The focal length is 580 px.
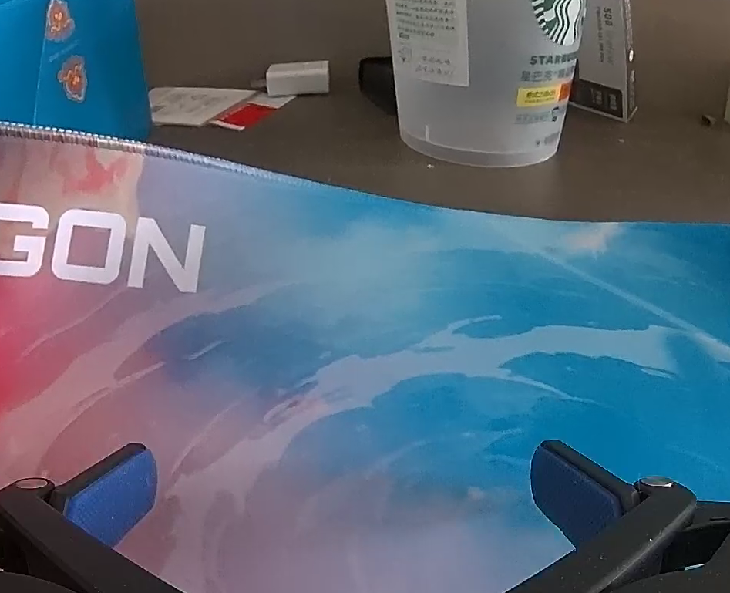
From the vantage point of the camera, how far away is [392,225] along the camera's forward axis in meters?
0.265

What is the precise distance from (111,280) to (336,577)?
0.150 meters

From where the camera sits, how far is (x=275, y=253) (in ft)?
0.801

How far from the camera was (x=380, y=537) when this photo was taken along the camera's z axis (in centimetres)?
14.8

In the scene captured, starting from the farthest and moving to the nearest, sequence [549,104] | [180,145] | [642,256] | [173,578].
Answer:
[180,145], [549,104], [642,256], [173,578]

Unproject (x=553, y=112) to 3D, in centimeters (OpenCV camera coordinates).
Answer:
(12.0, -11.7, 33.9)

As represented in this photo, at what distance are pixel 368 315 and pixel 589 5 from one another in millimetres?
310

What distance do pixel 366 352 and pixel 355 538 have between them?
7.7 centimetres

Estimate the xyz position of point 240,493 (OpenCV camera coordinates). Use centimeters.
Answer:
(-3.6, 5.8, 16.0)

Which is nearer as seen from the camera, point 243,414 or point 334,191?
point 243,414

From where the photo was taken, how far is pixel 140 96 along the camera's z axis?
1.303 ft

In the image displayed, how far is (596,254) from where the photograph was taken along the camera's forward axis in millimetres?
262

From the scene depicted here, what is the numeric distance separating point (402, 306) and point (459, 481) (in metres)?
0.084

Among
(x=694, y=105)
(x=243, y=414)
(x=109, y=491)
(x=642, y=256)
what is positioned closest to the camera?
(x=109, y=491)

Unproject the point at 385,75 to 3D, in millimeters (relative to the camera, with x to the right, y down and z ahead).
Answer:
(18, -178, 441)

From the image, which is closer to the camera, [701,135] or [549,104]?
[549,104]

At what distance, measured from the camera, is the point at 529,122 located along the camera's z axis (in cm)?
33.5

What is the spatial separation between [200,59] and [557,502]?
511 millimetres

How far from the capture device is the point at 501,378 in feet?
0.646

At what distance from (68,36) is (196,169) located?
14.0cm

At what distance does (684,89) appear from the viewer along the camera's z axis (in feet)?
1.506

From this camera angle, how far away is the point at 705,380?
19.1 cm

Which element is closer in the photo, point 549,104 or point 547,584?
point 547,584
